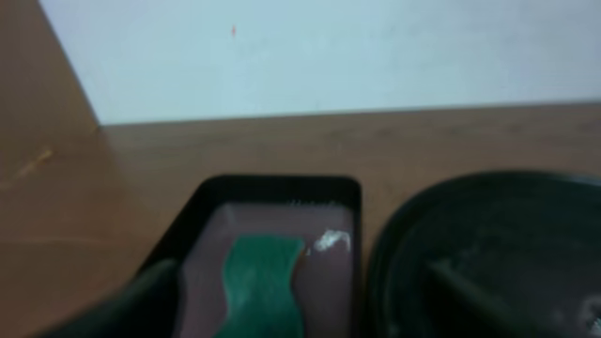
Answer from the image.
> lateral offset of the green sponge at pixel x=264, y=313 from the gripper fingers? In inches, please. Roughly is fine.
1 in left to line up with the green sponge at pixel x=264, y=313.
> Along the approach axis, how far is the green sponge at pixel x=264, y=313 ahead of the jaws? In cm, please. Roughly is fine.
8 cm or so.
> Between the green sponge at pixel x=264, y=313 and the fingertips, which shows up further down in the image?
The green sponge at pixel x=264, y=313 is further down in the image.
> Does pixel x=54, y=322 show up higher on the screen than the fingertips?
No.
